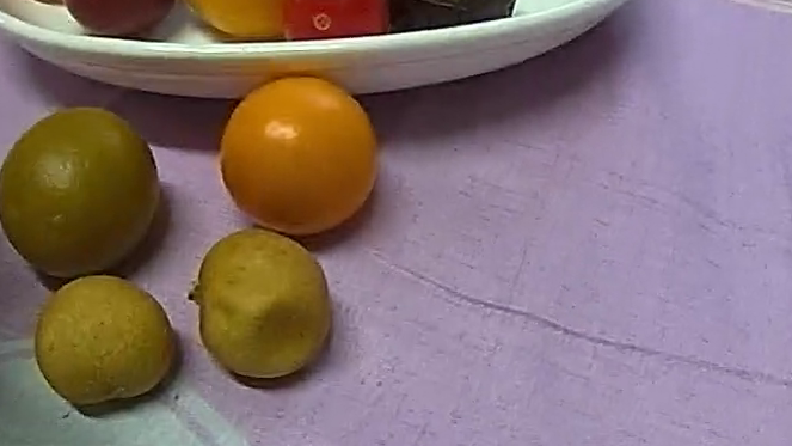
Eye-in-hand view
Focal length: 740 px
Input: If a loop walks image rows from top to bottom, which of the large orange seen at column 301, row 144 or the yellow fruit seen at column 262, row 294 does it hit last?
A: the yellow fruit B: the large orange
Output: A: the yellow fruit
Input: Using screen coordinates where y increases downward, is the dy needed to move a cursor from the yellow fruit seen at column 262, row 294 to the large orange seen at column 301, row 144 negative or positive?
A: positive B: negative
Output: B: negative
